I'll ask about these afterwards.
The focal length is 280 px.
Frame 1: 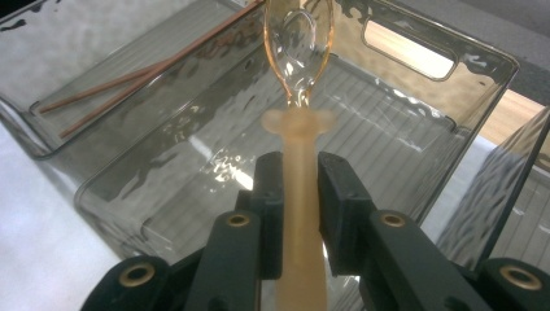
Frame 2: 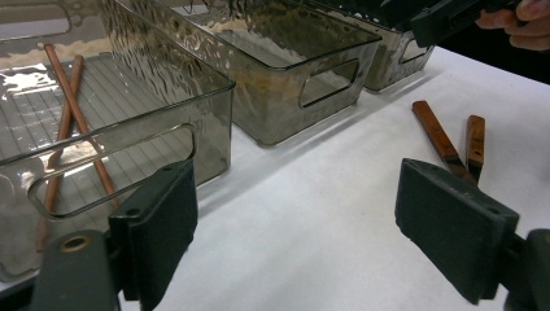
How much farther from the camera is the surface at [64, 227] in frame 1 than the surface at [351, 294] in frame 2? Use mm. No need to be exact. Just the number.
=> 61
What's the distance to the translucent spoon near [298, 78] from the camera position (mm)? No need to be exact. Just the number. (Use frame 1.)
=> 91
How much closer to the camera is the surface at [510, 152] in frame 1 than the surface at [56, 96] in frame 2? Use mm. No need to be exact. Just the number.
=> 73
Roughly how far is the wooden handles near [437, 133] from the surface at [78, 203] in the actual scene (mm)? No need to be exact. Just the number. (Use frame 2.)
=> 314
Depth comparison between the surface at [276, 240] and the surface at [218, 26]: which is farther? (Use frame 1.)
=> surface at [218, 26]
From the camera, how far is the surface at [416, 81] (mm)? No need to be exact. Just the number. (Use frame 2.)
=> 396
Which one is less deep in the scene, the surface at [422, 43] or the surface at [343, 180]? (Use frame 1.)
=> surface at [343, 180]
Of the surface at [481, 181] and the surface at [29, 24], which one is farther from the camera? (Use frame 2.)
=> surface at [29, 24]
